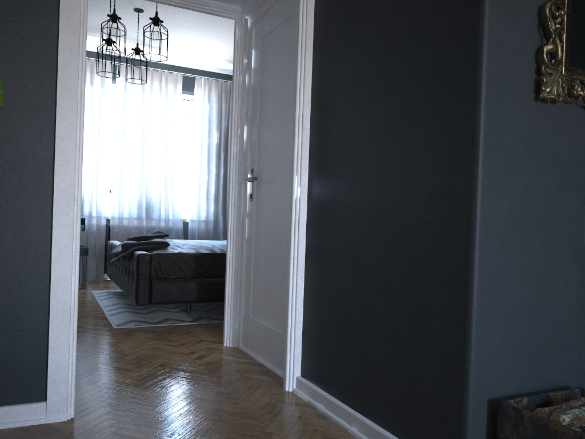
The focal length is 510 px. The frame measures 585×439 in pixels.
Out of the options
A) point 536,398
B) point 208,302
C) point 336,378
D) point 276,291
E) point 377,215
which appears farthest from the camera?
point 208,302

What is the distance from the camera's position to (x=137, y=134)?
658cm

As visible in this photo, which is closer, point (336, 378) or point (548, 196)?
point (548, 196)

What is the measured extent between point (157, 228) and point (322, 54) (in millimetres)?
4727

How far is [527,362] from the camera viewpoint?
1.64 meters

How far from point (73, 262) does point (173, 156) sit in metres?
4.84

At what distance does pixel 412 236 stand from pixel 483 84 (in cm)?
55

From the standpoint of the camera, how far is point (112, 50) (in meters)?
4.80

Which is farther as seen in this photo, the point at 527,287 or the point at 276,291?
the point at 276,291

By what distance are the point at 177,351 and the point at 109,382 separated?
2.20ft

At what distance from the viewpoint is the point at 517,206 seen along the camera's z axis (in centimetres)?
160

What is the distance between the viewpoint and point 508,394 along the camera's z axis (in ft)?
5.26

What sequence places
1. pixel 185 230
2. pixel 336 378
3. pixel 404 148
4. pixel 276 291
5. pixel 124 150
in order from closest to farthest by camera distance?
pixel 404 148 < pixel 336 378 < pixel 276 291 < pixel 124 150 < pixel 185 230

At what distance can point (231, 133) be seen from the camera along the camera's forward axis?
11.0 ft

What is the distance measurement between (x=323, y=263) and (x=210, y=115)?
5.08m

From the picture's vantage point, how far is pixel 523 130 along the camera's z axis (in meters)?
1.60

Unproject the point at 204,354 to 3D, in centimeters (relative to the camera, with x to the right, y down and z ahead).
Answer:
(-55, 79, 315)

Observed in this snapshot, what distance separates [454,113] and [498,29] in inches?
10.8

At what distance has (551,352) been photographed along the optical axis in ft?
5.53

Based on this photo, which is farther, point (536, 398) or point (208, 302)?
point (208, 302)

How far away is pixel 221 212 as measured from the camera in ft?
23.3

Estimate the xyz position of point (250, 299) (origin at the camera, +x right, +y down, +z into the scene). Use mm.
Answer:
(-266, 458, 3213)

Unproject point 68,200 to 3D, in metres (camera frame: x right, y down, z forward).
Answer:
(-0.90, -0.11, 2.04)
